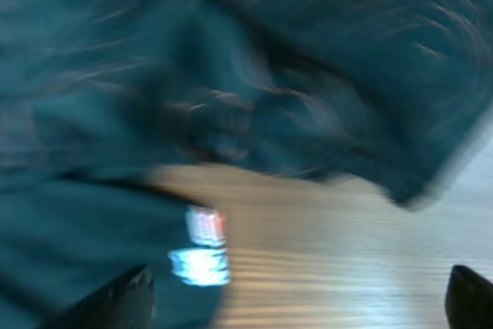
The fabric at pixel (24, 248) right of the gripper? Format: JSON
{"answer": false}
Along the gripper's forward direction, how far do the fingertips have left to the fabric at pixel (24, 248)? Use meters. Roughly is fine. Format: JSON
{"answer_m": 0.09}
